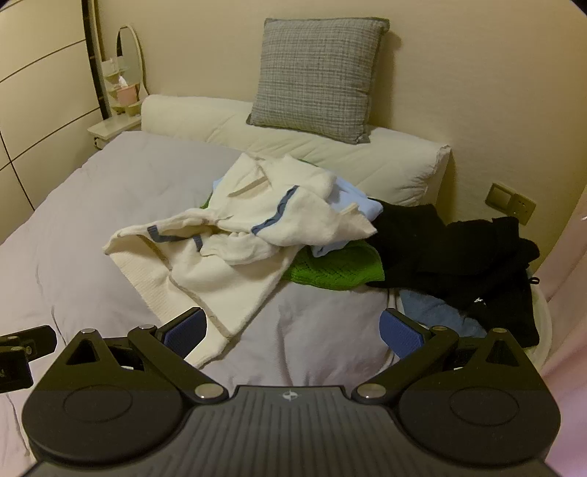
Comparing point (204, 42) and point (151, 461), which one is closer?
point (151, 461)

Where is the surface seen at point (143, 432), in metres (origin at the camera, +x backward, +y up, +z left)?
(-0.040, -0.036, 0.029)

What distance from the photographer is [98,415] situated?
41mm

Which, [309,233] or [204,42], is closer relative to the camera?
[309,233]

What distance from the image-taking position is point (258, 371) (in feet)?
1.619

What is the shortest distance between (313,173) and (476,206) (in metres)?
0.592

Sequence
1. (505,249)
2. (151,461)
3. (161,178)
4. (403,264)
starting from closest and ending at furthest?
(151,461) < (505,249) < (403,264) < (161,178)

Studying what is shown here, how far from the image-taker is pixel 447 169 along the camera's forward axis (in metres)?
0.759

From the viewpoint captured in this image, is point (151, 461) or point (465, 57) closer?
point (151, 461)

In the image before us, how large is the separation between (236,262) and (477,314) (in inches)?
20.26

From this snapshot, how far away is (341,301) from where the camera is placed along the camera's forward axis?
559mm

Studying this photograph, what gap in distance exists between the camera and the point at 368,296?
1.907 feet

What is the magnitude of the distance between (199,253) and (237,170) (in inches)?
10.37

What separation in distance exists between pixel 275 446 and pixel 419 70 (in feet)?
2.928

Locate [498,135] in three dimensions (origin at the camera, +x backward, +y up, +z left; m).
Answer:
(-0.584, 0.347, -0.624)

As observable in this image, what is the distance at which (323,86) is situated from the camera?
67.7cm

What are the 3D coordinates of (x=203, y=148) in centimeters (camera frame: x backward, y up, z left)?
(-93.6, 38.4, 31.4)

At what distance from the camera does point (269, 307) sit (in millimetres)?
537

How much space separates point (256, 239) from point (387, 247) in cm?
32.2

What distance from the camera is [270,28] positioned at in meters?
0.681

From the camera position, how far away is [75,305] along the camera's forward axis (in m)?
0.521

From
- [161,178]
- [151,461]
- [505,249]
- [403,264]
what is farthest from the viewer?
[161,178]

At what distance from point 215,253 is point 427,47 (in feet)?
2.669
